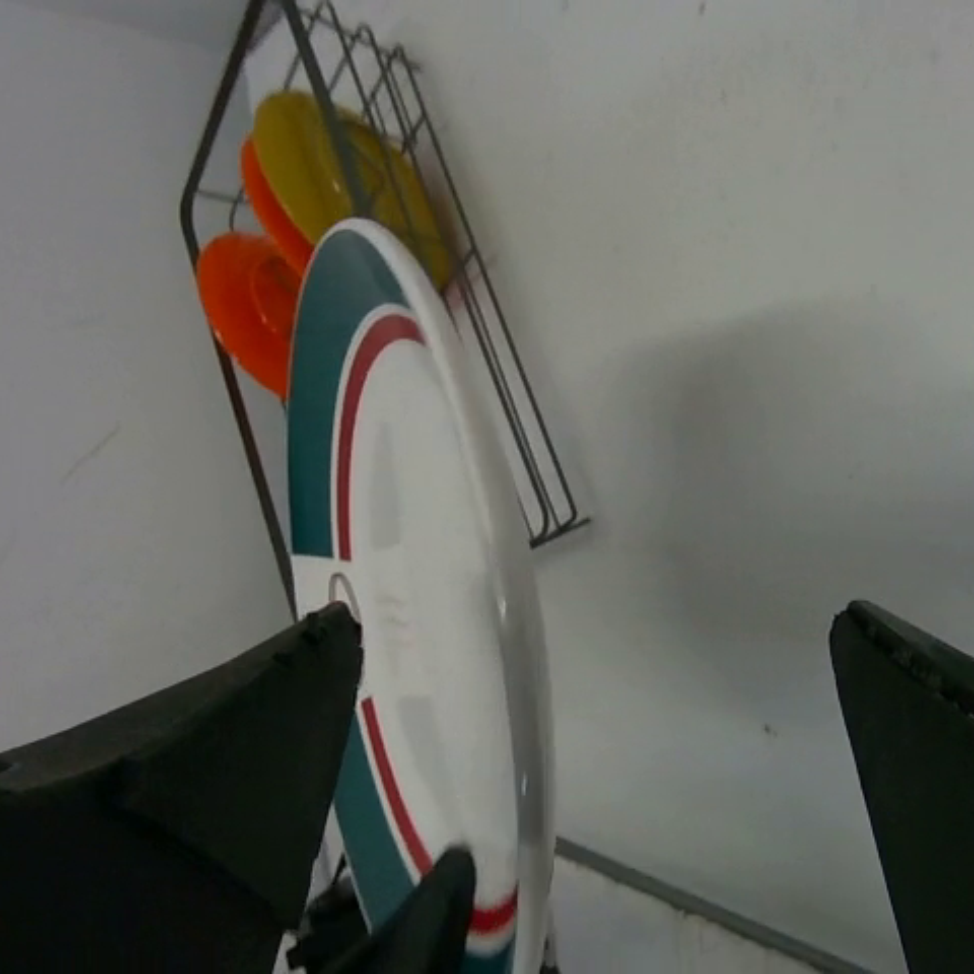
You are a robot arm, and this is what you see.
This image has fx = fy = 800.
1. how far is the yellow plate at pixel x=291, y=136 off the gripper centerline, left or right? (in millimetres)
The lateral offset of the yellow plate at pixel x=291, y=136 from the gripper fingertips is 169 mm left.
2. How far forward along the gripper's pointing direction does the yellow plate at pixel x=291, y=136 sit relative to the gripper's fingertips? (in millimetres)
The remaining forward travel before the fingers are even with the yellow plate at pixel x=291, y=136 is 364 mm.
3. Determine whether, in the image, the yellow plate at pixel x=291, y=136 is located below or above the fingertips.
The yellow plate at pixel x=291, y=136 appears above the fingertips in the image.
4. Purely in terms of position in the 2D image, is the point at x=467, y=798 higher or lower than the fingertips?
The point at x=467, y=798 is lower in the 2D image.
